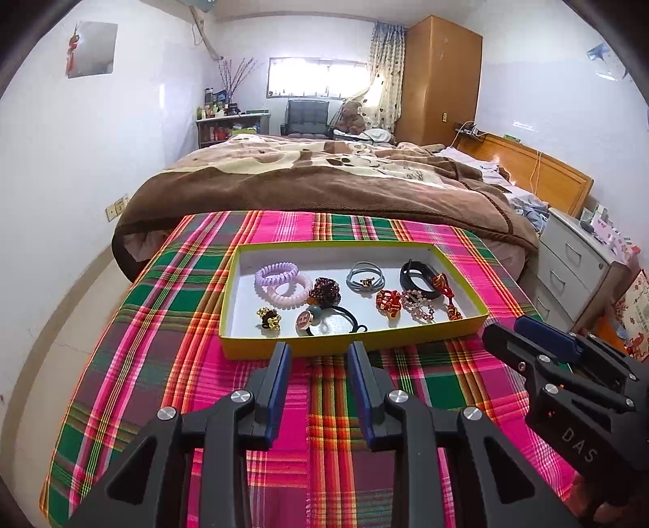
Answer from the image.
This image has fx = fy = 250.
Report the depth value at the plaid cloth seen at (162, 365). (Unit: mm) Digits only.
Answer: 193
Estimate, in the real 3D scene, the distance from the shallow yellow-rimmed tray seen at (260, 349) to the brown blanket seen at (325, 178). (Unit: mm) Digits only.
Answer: 752
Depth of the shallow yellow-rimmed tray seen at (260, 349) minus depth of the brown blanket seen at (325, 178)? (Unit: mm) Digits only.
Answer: -618
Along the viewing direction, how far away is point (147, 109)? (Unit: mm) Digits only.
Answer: 1162
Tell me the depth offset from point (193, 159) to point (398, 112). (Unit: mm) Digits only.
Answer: 1380
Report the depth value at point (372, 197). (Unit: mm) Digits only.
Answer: 759
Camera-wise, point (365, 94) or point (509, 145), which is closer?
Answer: point (509, 145)
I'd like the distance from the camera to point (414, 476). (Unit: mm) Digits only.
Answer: 44
